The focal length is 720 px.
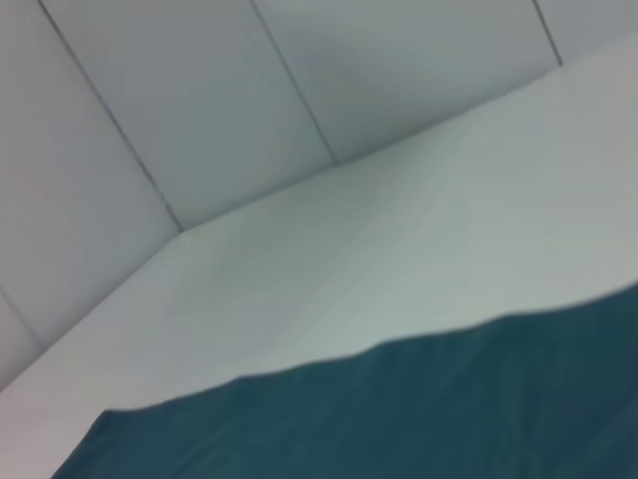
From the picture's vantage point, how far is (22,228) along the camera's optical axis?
1.185 meters

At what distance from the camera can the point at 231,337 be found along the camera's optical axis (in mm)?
753

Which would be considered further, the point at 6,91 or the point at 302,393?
the point at 6,91

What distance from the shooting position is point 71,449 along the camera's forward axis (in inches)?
27.71

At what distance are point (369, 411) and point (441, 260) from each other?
0.207 m

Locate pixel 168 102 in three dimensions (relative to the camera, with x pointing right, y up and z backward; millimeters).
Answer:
(-273, 249, -1317)

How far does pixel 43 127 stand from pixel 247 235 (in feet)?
1.409

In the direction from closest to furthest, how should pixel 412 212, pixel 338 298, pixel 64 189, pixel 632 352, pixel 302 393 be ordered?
pixel 632 352
pixel 302 393
pixel 338 298
pixel 412 212
pixel 64 189

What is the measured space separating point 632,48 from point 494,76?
191 mm

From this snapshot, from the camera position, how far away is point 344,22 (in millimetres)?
1109

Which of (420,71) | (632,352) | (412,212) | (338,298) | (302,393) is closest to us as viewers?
(632,352)

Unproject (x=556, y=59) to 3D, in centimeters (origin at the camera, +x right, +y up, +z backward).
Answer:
(33.2, 25.3, -102.1)

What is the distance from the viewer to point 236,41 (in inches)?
47.35

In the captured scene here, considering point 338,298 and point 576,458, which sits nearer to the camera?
point 576,458

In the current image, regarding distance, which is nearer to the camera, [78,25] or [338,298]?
[338,298]

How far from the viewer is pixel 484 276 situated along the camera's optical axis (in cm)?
57.3

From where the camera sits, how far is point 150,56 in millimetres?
1288

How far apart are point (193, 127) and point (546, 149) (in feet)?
2.400

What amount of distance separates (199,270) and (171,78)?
393mm

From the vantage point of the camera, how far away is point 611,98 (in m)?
0.806

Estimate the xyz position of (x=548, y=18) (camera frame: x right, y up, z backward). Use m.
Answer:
(0.314, 0.302, -0.995)

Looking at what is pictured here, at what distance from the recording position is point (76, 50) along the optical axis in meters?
1.348

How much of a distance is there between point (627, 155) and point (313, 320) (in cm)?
31.8
